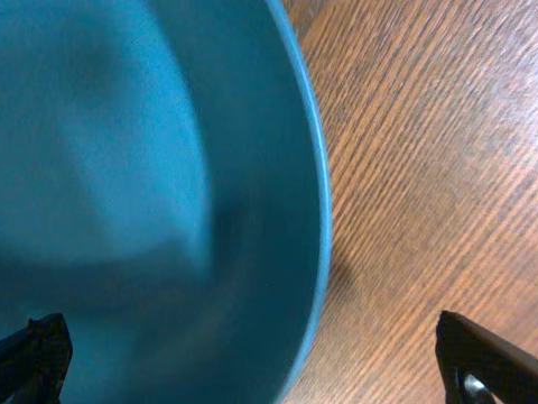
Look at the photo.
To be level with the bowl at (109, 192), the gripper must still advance 2.1 in.
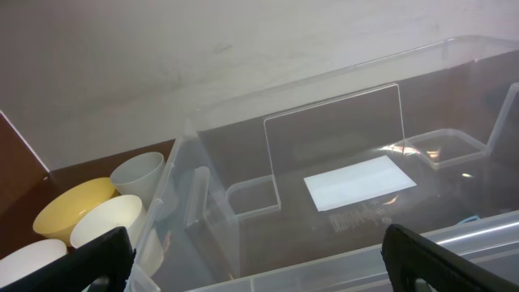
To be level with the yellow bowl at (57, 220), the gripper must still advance 9.4 in.
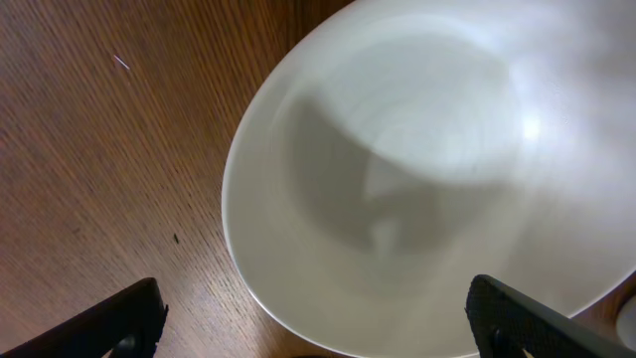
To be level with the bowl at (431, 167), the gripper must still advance 1.9 in.
